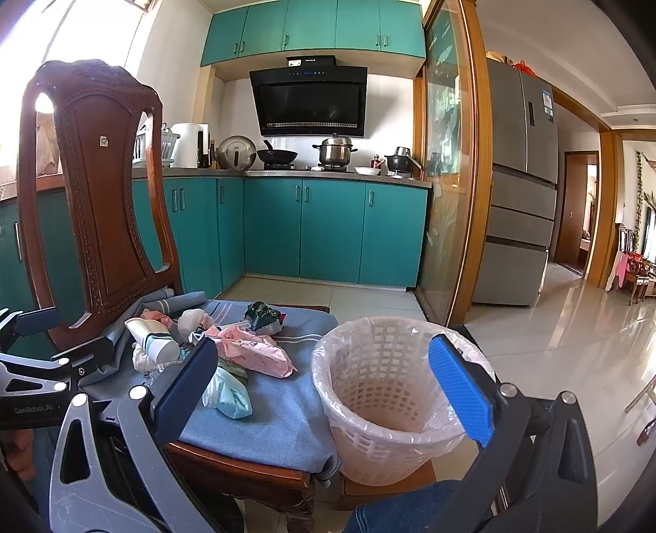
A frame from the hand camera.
In this image, the depth of the lined white basket @ (394, 394) is roughly 0.47m.
In this image, the depth of the spot at (462, 332) is roughly 1.24m.
In this image, the depth of the spot at (509, 199) is roughly 1.30m.
In this image, the depth of the spot at (525, 206) is roughly 1.29m.
In this image, the depth of the spot at (345, 266) is roughly 1.75m.
In this image, the depth of the spot at (397, 288) is roughly 1.78m.
Between the spot at (361, 146) and the spot at (129, 249), the greater distance from the camera belongs to the spot at (361, 146).
